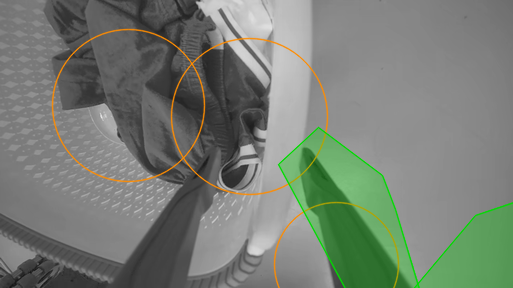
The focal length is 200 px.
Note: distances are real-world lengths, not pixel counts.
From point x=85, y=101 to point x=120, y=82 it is 0.083 m.
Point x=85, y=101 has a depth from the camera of 0.222 m.
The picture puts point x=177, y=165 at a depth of 0.176 m.
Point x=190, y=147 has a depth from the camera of 0.165 m.
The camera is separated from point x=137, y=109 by 0.186 m.
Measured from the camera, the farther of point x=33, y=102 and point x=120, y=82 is point x=33, y=102.
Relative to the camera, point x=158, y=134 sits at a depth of 0.172 m.
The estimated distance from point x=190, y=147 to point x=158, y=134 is 0.033 m.
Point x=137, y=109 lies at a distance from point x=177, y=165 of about 0.069 m.
